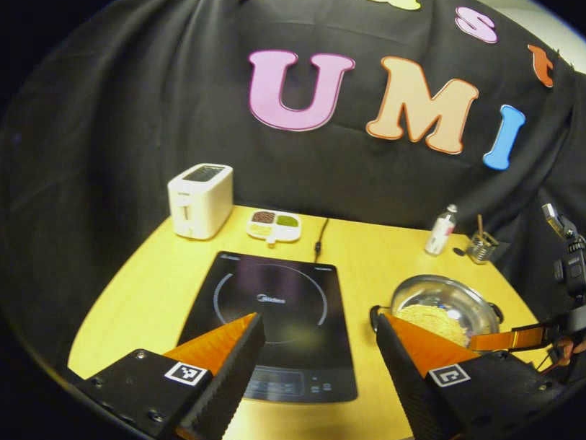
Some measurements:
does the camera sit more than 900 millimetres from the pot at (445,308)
no

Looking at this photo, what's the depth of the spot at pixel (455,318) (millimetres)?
363 millimetres

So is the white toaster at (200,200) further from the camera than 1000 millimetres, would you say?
no

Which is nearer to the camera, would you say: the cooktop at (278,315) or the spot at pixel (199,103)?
the cooktop at (278,315)

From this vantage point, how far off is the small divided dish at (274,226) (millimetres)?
678 millimetres

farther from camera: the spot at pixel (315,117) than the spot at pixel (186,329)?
yes

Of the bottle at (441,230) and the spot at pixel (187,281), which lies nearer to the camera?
the spot at pixel (187,281)

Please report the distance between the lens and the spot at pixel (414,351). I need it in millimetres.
86 millimetres

